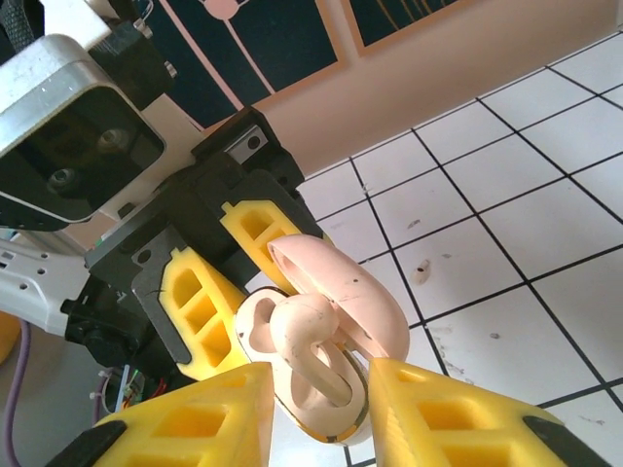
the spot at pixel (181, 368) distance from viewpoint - 12.7 cm.
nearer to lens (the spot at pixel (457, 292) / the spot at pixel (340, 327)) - The spot at pixel (340, 327).
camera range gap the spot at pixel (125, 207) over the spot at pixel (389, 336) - 6.4 cm.
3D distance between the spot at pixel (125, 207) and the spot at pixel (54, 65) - 7.0 cm.
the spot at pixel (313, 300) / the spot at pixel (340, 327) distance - 1.1 cm.
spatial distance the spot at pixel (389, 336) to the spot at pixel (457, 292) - 30.4 cm.
